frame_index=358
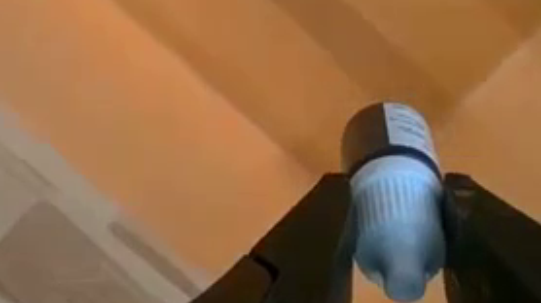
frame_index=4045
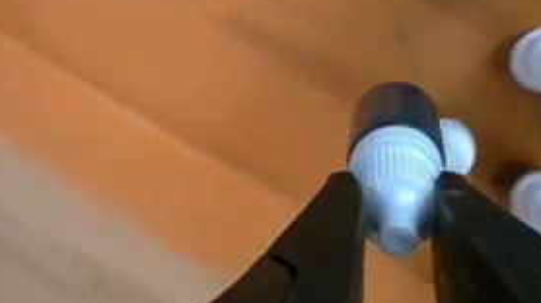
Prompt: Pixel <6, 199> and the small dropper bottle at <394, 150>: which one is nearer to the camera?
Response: the small dropper bottle at <394, 150>

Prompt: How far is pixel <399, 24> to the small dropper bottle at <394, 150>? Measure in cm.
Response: around 11.1 centimetres

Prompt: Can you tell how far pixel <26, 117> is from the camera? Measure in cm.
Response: around 23.0 centimetres

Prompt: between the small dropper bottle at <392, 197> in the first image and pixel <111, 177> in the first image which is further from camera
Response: pixel <111, 177> in the first image

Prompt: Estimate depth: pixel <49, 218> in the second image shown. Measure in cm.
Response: around 23.3 centimetres

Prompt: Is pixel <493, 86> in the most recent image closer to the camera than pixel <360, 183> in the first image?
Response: no

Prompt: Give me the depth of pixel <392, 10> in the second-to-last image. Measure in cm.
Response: around 17.6 centimetres

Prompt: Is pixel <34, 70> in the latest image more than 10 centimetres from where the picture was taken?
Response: yes

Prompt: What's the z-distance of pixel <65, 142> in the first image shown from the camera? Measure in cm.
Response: around 20.1 centimetres

